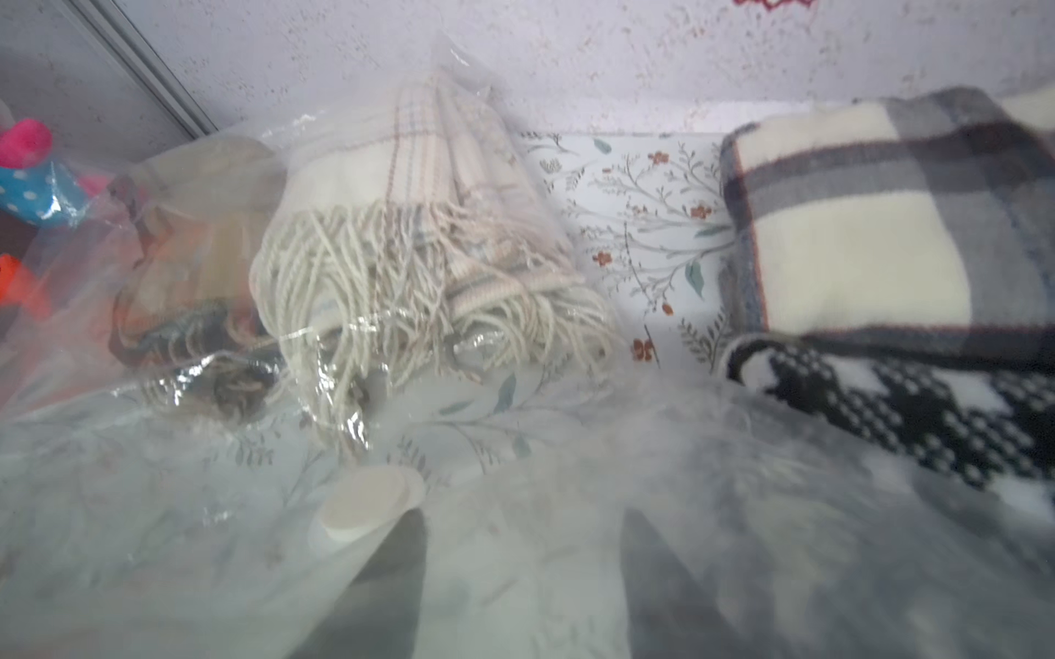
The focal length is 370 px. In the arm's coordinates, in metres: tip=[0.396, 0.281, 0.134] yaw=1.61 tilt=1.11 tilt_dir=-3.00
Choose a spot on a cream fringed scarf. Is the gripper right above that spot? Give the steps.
Cream fringed scarf: at (410, 229)
Where the gripper would land: (572, 575)
Gap right in the image ≈ -0.089 m
Gap up in the image ≈ 0.183 m
Image right, in the arm's axes = (cos(yaw), sin(yaw)) = (cos(1.61), sin(1.61)) = (-0.039, 0.999)
Image up, in the arm's axes = (-sin(yaw), cos(yaw)) = (-0.999, -0.039)
Move = gap right * image right + gap up * image up = -0.089 * (-0.039, 0.999) + 0.183 * (-0.999, -0.039) = (-0.179, -0.096) m
New position = tip + move = (0.396, 0.281) + (-0.179, -0.096) = (0.217, 0.185) m
Distance to move = sqrt((-0.179)^2 + (-0.096)^2) = 0.203 m
Lined up (within 0.02 m)? 0.203 >= 0.02, so no
